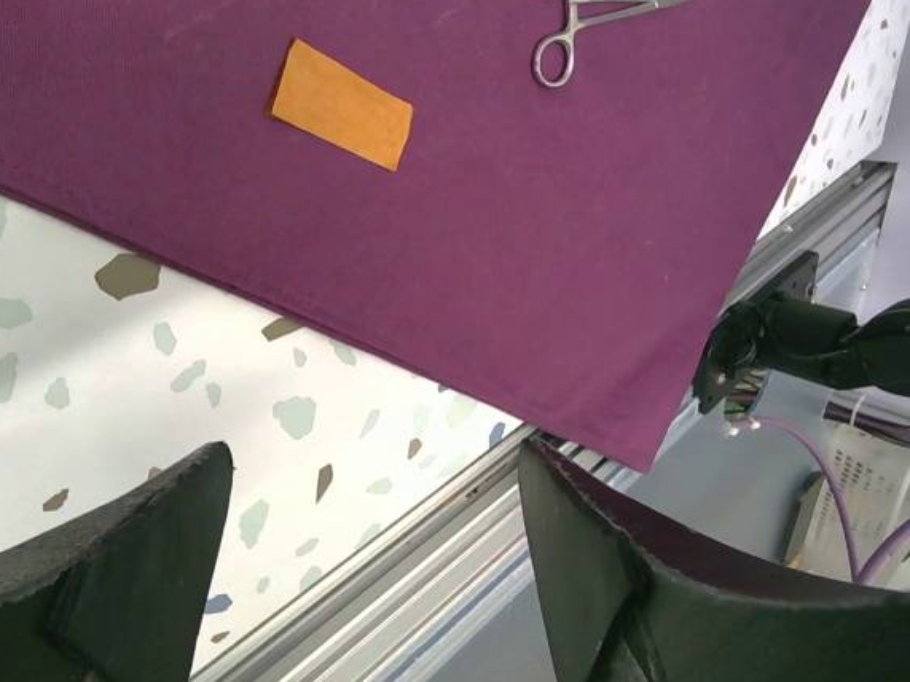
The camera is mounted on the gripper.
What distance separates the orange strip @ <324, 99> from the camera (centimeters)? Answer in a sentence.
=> From where the picture was taken, the orange strip @ <324, 99> is about 20.8cm away.
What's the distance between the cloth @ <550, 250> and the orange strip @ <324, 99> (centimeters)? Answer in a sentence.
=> The cloth @ <550, 250> and the orange strip @ <324, 99> are 15.1cm apart.
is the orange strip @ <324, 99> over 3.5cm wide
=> no
